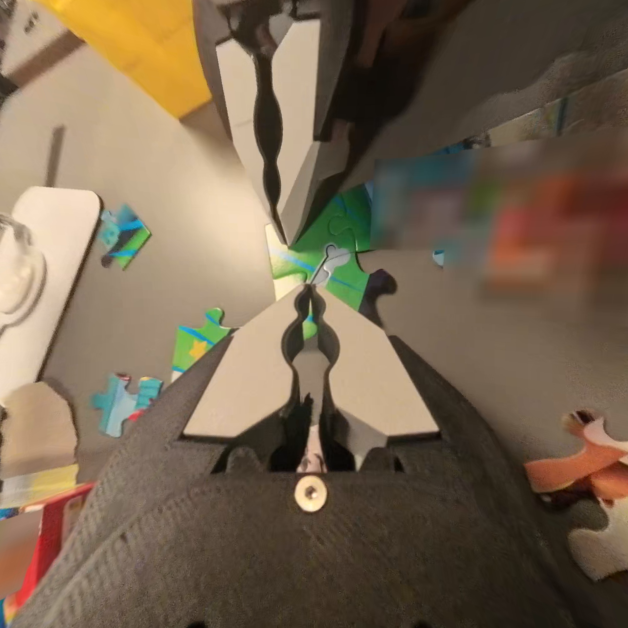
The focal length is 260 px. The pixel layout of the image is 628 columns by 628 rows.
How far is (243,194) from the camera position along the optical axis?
20.6 centimetres

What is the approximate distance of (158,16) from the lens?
0.18 m

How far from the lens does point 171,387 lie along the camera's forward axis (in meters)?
0.08

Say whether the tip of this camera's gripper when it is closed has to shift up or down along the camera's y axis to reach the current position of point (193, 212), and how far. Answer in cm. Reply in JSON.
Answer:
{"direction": "up", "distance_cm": 7.0}

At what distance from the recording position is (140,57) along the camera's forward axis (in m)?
0.20

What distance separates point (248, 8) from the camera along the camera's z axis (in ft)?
0.39

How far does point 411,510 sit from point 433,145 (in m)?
0.19

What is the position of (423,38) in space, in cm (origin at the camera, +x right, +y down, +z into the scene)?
(7.3, -18.4, 17.6)

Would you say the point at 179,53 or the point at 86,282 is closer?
the point at 179,53

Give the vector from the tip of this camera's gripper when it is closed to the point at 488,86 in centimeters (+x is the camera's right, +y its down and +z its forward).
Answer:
(10.3, -11.9, 0.3)

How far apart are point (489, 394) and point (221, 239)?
0.20m

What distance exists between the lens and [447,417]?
0.225 feet

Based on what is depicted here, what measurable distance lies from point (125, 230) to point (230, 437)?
0.26 meters

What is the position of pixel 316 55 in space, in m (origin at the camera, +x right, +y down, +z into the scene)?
(0.001, -0.109, 0.111)

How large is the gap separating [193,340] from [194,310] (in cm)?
2.3

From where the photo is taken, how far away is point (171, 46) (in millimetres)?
195

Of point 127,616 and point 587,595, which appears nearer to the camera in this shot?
point 127,616

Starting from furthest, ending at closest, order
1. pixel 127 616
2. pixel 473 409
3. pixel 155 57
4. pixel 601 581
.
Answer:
1. pixel 155 57
2. pixel 601 581
3. pixel 473 409
4. pixel 127 616

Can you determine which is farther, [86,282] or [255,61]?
[86,282]

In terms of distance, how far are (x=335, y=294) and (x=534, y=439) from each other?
119 millimetres

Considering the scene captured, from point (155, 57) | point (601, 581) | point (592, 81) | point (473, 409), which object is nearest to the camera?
point (473, 409)

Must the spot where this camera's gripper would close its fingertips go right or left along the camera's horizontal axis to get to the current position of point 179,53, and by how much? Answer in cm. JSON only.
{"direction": "left", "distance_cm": 10.3}

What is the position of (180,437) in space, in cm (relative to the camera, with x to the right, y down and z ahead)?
(-3.2, 3.0, 6.4)

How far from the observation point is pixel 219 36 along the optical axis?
129 mm

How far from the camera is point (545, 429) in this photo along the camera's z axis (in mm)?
118

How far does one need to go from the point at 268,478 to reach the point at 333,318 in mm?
63

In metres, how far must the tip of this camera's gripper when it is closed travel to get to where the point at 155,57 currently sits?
0.22
